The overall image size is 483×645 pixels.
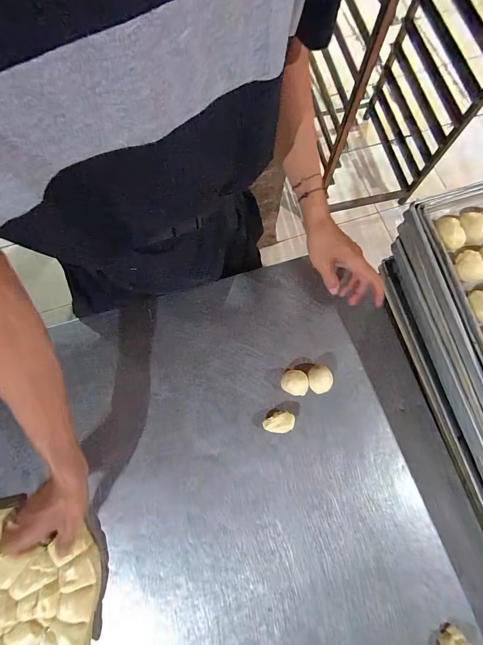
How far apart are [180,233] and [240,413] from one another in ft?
1.002

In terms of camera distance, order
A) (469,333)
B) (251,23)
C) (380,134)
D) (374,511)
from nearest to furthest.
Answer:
(251,23) → (469,333) → (374,511) → (380,134)

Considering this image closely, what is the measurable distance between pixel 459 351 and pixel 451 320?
0.047m

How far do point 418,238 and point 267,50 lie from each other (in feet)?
1.112

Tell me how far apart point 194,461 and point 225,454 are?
5.4cm

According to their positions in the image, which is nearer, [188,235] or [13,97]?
[13,97]

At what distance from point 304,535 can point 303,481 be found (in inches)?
3.04

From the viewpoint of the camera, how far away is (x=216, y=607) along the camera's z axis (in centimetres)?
44.9

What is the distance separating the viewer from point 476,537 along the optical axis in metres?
0.472

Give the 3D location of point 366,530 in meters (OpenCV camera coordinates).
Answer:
(0.193, 0.321, 0.468)

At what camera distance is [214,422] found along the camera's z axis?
1.693ft

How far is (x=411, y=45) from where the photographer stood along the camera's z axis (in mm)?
1322

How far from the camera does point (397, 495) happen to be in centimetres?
47.9

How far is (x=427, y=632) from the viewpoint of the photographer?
435 mm

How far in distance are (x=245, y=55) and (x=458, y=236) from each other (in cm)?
38.6

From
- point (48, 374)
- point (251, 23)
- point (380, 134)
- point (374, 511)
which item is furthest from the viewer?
point (380, 134)

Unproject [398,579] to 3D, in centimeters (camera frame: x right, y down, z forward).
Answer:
(23.5, 38.3, 45.3)

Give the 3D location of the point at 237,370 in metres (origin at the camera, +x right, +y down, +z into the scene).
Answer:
(-0.007, 0.084, 0.534)

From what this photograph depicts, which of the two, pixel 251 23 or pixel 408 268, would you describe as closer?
pixel 251 23

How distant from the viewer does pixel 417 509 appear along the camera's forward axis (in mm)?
472

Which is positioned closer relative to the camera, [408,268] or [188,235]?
[188,235]

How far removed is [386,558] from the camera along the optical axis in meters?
0.460

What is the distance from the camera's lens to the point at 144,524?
0.473 metres
